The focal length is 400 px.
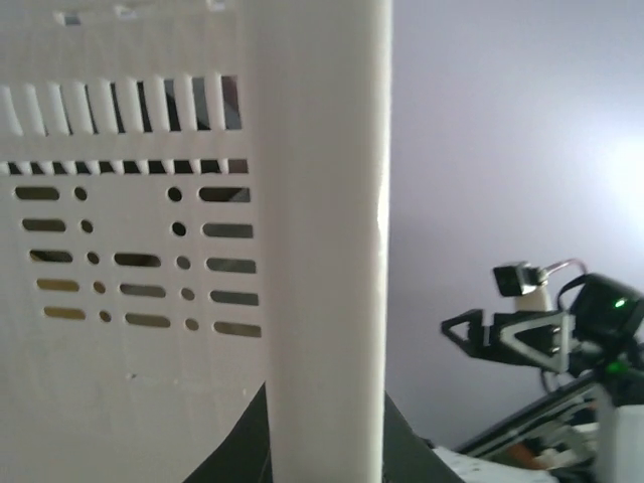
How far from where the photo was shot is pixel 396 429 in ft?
0.202

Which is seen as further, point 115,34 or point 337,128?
point 115,34

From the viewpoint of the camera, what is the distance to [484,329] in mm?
534

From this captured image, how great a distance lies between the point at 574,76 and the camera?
734 mm

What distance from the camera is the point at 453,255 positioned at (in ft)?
2.791

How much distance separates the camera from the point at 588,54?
0.722 m

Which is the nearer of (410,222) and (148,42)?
(148,42)

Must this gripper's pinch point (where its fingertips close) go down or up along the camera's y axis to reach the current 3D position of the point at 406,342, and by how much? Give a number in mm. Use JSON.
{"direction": "down", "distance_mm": 189}

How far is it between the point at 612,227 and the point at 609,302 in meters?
0.379

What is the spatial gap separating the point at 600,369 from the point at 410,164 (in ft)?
1.592

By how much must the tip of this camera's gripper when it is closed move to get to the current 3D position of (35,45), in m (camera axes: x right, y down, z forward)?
(-0.120, -0.118, 0.068)

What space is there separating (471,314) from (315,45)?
54.2 cm

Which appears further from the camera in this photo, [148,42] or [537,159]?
[537,159]

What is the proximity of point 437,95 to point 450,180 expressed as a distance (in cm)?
17.2

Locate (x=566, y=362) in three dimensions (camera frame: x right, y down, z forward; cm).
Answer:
(27.3, 13.0, 43.4)

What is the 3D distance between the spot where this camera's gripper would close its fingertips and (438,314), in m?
0.831

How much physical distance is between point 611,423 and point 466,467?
21.0 centimetres

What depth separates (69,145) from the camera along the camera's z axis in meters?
0.182

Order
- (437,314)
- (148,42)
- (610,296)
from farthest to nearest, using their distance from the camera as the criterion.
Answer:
(437,314)
(610,296)
(148,42)

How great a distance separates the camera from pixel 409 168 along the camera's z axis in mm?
820

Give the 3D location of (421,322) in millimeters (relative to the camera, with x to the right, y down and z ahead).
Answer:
(227, 173, 889)

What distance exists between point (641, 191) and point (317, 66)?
94.4 cm

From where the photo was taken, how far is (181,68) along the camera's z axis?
163 millimetres

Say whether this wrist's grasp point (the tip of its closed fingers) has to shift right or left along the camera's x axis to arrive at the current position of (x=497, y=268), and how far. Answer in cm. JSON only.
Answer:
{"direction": "right", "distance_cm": 24.1}

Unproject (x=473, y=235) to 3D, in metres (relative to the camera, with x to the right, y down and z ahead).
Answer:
(0.324, -0.021, 0.836)

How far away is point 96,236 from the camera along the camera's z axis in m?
0.192

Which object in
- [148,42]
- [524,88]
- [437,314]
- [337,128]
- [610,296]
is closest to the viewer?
[337,128]
